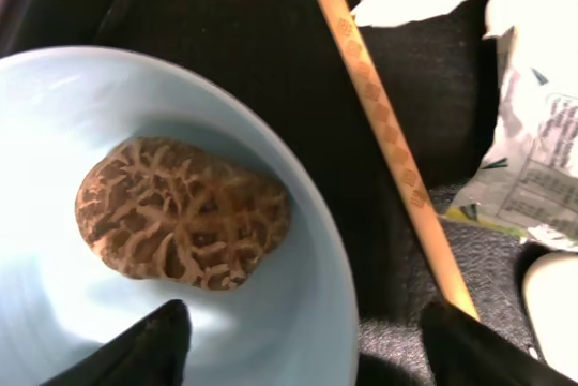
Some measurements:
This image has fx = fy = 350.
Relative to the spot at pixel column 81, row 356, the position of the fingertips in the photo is higher.
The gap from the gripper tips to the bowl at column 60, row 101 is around 8.5cm.
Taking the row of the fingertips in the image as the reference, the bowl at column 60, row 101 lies above it.
